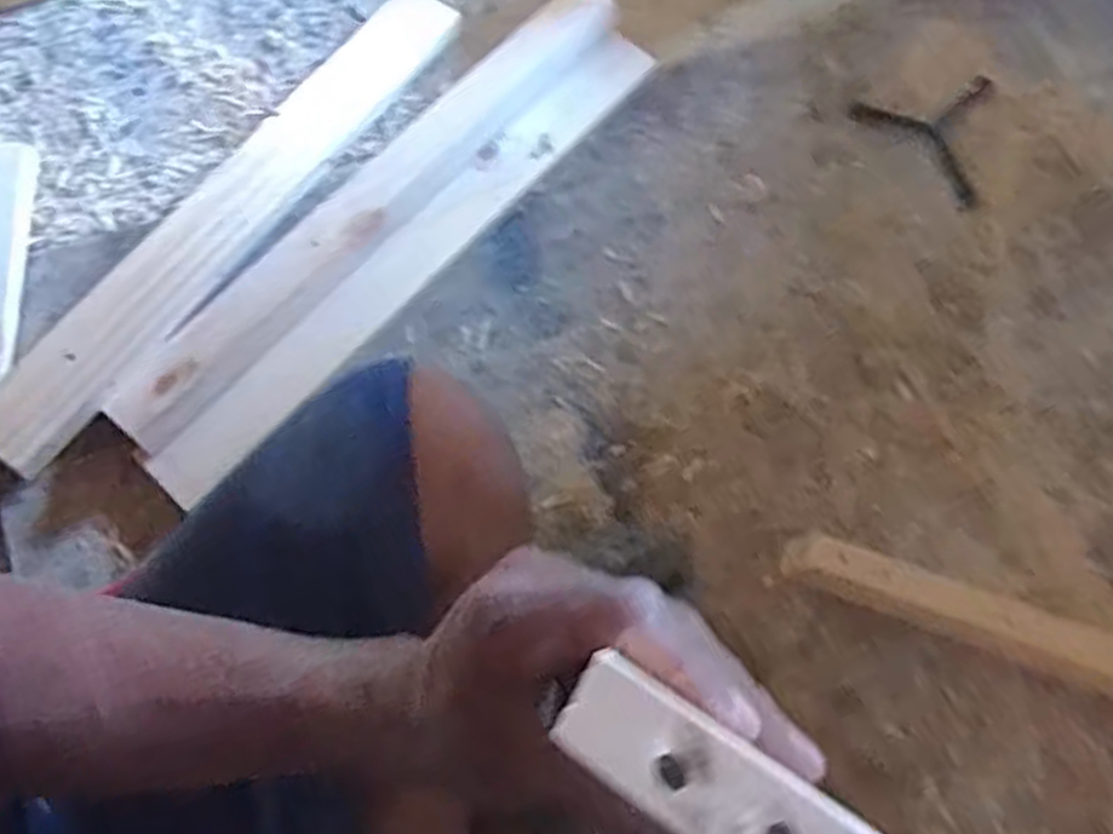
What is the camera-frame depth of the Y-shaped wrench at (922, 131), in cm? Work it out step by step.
Edge pixels: (850, 103), (982, 102)
Actual size parallel to the image plane ~ 11.6 cm
Apparent size = sqrt((982 - 850)**2 + (103 - 102)**2) = 132 px
Focal length ~ 900 px
Distance = focal length * actual size / apparent size = 900 * 11.6 / 132 = 79.1 cm
